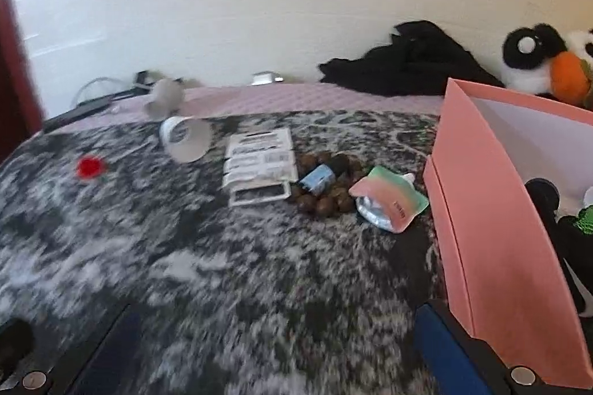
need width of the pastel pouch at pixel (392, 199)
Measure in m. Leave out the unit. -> 0.067
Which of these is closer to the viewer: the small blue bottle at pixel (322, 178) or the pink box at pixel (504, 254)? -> pink box
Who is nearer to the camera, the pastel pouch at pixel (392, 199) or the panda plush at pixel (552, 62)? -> pastel pouch
